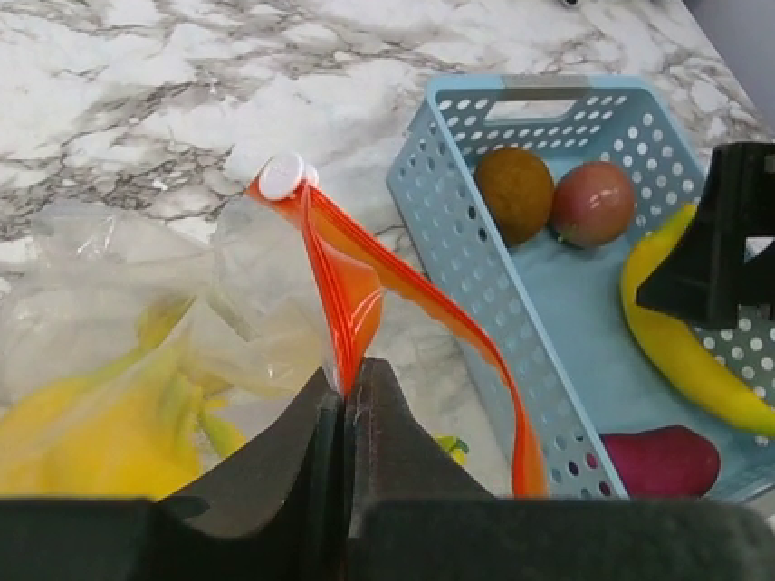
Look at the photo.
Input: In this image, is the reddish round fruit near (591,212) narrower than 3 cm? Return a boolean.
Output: false
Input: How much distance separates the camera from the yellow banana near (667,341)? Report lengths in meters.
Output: I'd say 0.473 m.
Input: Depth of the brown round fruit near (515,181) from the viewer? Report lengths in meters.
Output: I'd say 0.466 m.
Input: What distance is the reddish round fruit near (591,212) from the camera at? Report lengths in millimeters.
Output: Looks like 480 mm.
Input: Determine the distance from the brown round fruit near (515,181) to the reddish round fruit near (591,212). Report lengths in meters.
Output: Straight line: 0.059 m.
